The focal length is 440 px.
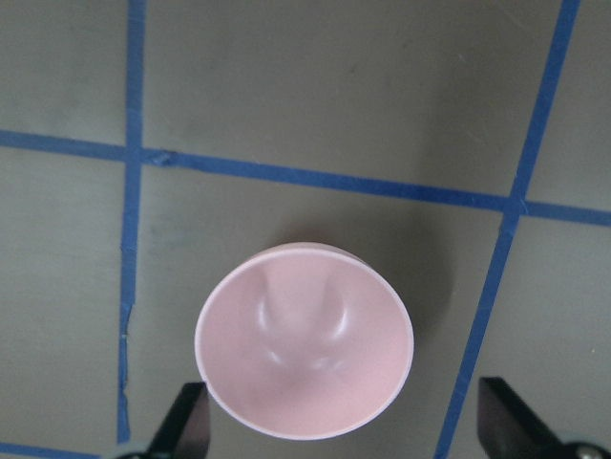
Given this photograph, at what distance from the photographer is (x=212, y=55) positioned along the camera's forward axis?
249mm

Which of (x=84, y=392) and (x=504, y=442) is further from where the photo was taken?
(x=84, y=392)

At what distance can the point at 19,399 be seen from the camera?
318 millimetres

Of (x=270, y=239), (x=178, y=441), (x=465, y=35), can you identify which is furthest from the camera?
(x=270, y=239)

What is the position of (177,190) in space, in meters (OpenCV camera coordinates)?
(-0.079, -0.025, 0.272)

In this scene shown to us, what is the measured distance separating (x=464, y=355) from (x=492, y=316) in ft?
0.11

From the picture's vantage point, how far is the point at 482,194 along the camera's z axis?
271 mm

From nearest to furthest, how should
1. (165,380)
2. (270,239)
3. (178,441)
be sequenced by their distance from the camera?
(178,441), (270,239), (165,380)

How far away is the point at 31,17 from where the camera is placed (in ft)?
0.80

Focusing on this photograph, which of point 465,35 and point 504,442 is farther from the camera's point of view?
point 465,35

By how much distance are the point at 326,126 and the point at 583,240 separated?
17.7 cm

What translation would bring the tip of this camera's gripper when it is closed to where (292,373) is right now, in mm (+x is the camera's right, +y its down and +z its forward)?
(-22, 37, 134)

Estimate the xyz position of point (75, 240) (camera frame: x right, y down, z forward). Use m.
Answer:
(-0.147, 0.006, 0.282)

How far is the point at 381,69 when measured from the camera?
25.0 centimetres

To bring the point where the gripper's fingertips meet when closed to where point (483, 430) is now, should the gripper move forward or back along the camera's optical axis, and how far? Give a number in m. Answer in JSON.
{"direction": "back", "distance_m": 0.019}

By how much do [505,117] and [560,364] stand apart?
0.18 m

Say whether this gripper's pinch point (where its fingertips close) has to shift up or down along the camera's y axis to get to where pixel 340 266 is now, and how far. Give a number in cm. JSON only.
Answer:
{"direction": "up", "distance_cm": 3.6}

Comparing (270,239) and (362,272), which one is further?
(270,239)

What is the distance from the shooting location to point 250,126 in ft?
0.85

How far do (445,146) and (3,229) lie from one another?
28.0 centimetres

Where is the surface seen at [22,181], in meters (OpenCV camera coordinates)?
(-0.174, -0.031, 0.271)

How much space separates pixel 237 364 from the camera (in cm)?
27.5

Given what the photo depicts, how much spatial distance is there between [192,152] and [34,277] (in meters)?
0.14

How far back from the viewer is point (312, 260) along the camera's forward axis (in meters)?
0.28

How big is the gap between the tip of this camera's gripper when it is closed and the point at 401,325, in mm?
95

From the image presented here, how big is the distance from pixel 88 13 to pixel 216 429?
283mm

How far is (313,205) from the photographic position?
274 mm
